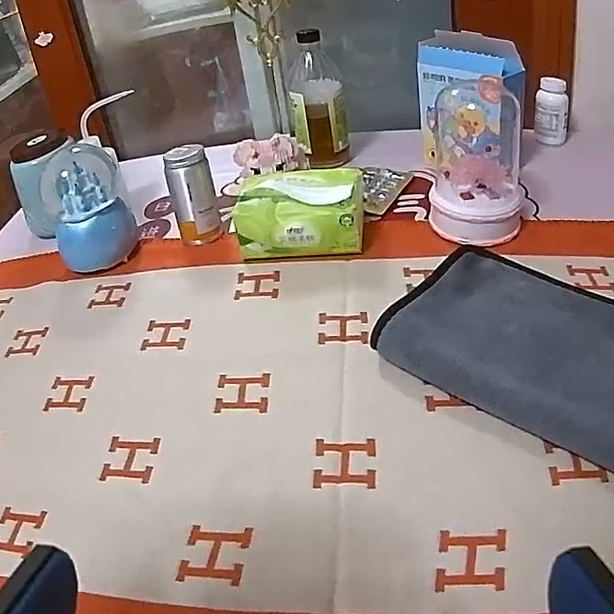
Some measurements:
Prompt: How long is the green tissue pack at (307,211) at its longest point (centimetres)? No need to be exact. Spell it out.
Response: Fourteen centimetres

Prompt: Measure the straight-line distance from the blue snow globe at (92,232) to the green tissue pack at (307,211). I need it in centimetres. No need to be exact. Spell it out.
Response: Twenty-six centimetres

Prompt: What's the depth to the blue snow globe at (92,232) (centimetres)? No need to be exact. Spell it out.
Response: Sixty-one centimetres

